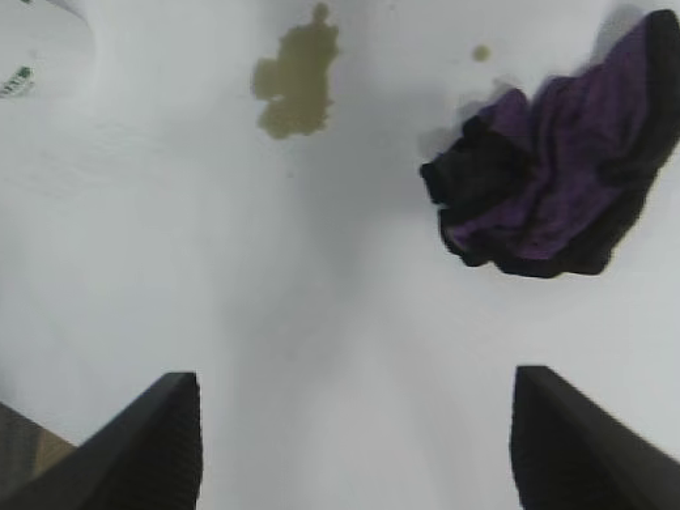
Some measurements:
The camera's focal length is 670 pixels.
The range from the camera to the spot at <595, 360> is 31 centimetres.
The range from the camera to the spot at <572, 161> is 29 centimetres.
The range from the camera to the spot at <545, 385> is 11 centimetres.
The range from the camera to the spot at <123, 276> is 42 centimetres.
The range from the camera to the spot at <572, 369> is 32 centimetres.
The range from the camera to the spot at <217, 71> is 39 centimetres.
